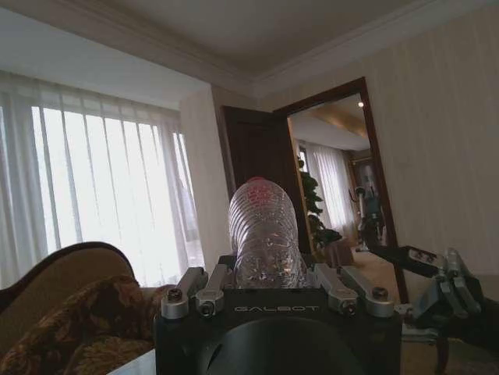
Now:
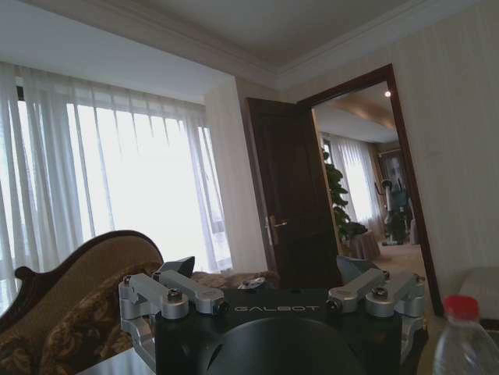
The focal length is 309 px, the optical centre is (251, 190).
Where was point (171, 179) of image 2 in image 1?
[144, 186]
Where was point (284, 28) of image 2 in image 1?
[260, 37]
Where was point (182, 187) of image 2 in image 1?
[155, 195]
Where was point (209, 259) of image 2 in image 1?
[182, 268]
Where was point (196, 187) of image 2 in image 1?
[170, 194]
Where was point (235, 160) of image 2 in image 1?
[210, 168]
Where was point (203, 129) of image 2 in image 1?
[178, 135]
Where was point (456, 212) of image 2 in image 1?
[425, 221]
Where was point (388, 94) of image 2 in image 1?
[361, 105]
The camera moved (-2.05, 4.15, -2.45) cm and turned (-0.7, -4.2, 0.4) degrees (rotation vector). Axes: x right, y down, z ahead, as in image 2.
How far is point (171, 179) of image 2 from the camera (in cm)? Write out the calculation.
In image 1: (144, 186)
Lens distortion: small
Corrected for the turn = (144, 186) rotated by (0.7, 4.2, -0.4) degrees = (169, 183)
Parallax in y = 183 − 179 = 4 px, too small to triangulate
Estimated depth ≈ 305.8 cm
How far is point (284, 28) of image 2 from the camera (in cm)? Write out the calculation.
In image 1: (260, 37)
Lens distortion: small
Corrected for the turn = (260, 37) rotated by (0.7, 4.2, -0.4) degrees = (282, 31)
Parallax in y = 31 − 28 = 3 px, too small to triangulate
Estimated depth ≈ 242.6 cm
